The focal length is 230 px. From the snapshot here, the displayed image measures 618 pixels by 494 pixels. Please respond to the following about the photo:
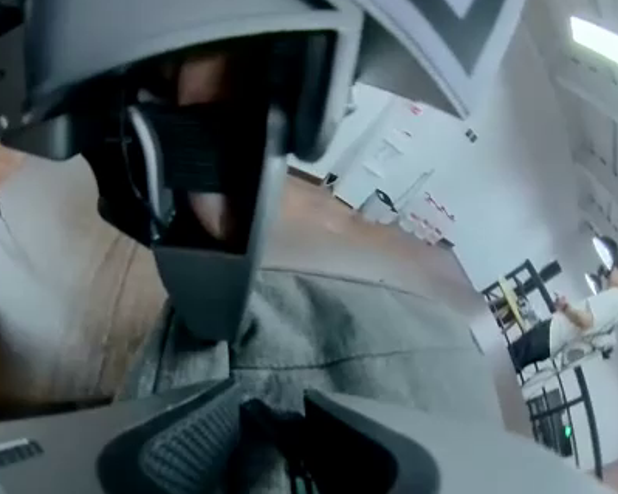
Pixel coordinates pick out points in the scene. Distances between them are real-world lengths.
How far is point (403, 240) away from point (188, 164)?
2.90 meters

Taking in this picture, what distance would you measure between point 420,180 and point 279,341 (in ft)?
9.82

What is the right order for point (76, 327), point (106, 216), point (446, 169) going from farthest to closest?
1. point (446, 169)
2. point (76, 327)
3. point (106, 216)

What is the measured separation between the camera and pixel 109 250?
188 mm

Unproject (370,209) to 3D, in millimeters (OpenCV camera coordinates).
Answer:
(673, -405, 2545)

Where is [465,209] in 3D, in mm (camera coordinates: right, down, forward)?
(2173, -538, 3033)

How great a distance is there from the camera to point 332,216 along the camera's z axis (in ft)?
7.25

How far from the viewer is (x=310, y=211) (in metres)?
2.06

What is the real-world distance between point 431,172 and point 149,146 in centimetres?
306.4

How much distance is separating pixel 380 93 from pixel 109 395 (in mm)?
2468

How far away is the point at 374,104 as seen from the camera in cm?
198.7

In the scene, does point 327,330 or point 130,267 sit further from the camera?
point 130,267

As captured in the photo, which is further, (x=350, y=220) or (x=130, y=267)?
(x=350, y=220)

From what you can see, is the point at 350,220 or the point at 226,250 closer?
the point at 226,250

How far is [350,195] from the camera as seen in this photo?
2.48 metres

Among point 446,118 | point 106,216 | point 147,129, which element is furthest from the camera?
point 446,118

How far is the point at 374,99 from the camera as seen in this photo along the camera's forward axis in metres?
1.95

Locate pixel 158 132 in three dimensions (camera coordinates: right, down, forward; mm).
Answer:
(-54, -44, 72)

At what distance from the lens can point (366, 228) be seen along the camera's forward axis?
2.43m

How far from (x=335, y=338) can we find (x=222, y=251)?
0.281 ft

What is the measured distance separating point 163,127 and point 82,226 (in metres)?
0.22

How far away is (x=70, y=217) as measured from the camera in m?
0.18

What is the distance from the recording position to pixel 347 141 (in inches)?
86.87
